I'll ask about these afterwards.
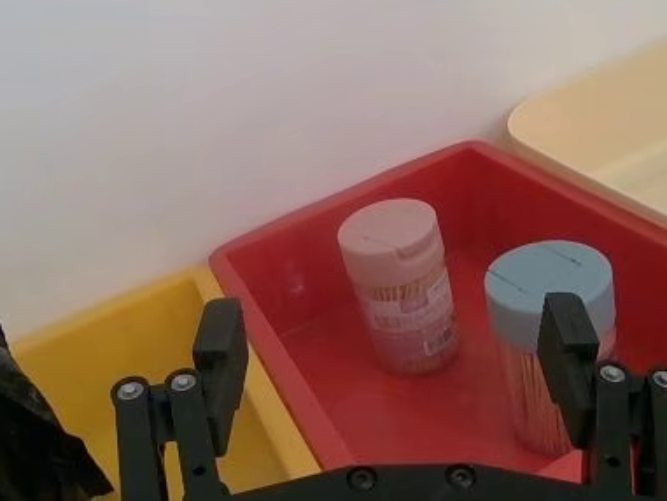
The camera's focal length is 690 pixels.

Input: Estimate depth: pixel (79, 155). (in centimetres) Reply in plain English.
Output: It's about 35.0 cm away.
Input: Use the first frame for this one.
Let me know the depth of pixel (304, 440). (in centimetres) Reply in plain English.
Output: Its depth is about 26.0 cm.
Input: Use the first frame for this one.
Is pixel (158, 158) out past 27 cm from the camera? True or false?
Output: True
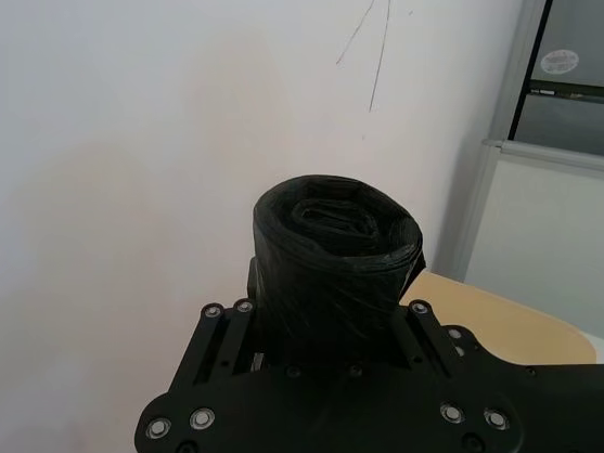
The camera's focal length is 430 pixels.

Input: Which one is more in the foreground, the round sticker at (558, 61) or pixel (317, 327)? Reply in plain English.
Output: Pixel (317, 327) sits closer.
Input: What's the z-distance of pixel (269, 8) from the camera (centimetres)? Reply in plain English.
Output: Its depth is about 27.4 cm.
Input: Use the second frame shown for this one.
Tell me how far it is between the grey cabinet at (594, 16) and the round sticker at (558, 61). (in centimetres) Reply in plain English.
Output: approx 10.7 cm
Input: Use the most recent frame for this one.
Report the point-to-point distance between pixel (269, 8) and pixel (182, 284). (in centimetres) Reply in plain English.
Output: Somewhere around 18.3 cm.
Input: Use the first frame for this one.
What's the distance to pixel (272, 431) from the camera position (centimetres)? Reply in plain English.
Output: The camera is 26.8 cm from pixel (272, 431).
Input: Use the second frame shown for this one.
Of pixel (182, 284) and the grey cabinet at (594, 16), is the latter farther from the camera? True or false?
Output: True
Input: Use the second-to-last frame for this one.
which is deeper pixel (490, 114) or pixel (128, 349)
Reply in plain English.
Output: Pixel (490, 114), it's more distant.
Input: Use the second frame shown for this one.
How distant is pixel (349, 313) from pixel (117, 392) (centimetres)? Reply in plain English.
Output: roughly 16.4 cm
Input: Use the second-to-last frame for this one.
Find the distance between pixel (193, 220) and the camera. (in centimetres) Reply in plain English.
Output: That's 38.6 cm.
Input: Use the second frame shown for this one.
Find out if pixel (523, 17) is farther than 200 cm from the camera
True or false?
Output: False
